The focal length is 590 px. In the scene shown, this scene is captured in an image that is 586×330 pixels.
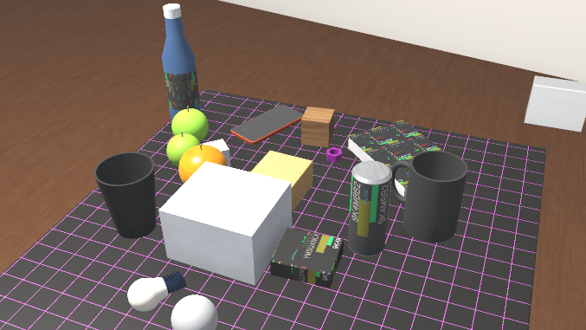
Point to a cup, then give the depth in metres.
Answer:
[131,197], 0.830 metres

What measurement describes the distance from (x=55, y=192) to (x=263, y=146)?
1.615 meters

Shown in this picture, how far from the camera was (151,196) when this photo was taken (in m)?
0.857

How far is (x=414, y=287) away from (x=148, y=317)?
1.154 ft

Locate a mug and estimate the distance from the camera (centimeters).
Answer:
(432, 196), 82.5 centimeters

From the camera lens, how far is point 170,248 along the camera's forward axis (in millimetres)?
831

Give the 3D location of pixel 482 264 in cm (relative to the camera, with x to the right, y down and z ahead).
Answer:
(26.3, 13.8, 83.2)

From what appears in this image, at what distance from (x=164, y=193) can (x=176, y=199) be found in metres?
0.168

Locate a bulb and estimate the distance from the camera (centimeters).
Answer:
(154, 290), 74.9 centimeters

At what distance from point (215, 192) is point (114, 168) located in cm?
17.1

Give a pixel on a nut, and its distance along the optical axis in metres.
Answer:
(333, 154), 1.041 metres

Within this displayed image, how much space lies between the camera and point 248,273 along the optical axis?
2.598 ft

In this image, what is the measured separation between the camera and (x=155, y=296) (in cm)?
74.8

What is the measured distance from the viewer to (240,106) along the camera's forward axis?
1216mm

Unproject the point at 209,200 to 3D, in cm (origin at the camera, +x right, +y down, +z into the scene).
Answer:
(-11.4, 4.9, 81.3)

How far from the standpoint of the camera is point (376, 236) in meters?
0.822

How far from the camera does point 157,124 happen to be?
285.7cm

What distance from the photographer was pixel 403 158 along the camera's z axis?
100.6cm

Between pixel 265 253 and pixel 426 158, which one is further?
pixel 426 158
